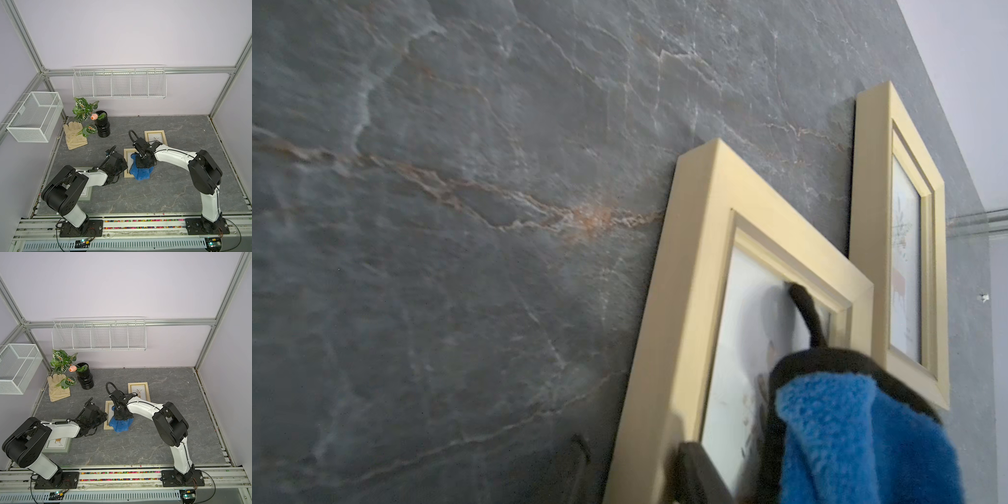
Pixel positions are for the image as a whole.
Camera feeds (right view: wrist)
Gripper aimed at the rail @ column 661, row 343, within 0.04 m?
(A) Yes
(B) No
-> (A) Yes
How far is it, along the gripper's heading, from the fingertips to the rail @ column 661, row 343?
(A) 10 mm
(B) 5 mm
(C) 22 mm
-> (C) 22 mm
